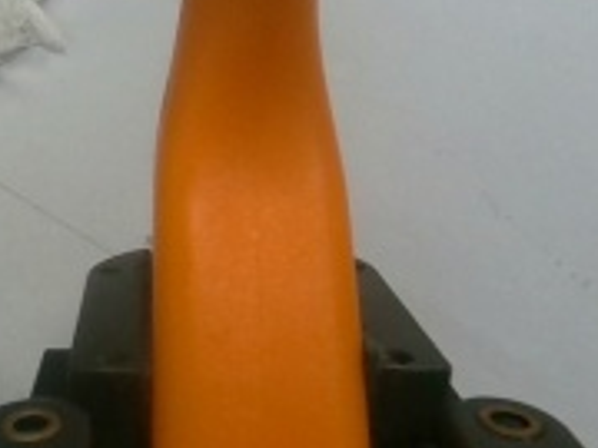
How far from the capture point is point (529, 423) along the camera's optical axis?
0.08 meters

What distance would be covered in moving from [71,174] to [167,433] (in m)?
0.19

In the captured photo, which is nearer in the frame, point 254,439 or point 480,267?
point 254,439

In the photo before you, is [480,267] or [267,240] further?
[480,267]

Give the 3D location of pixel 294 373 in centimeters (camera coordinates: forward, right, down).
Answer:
(7.5, -0.1, 1.6)

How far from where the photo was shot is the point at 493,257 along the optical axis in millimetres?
229

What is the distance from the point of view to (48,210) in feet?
0.76

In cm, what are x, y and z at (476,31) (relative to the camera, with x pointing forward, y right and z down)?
(30.5, 6.7, -7.5)

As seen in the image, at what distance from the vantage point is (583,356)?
0.21 metres

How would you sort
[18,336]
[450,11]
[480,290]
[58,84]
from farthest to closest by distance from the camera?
[450,11]
[58,84]
[480,290]
[18,336]

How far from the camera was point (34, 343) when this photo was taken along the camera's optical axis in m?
0.20

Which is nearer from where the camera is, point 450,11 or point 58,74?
point 58,74

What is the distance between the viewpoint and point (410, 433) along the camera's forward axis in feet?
0.26

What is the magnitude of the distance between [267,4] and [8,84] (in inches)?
8.68

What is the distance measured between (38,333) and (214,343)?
0.472 ft

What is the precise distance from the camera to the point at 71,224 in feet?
0.75

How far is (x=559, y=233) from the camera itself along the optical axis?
23.6cm

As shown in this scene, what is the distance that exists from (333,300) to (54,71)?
0.24 metres

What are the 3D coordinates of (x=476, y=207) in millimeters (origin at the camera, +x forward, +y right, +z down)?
(242, 54, -5)

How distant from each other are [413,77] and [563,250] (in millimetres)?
89

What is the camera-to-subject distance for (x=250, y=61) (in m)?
0.09

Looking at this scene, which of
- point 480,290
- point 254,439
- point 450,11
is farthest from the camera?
point 450,11

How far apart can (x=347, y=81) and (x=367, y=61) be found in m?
0.01
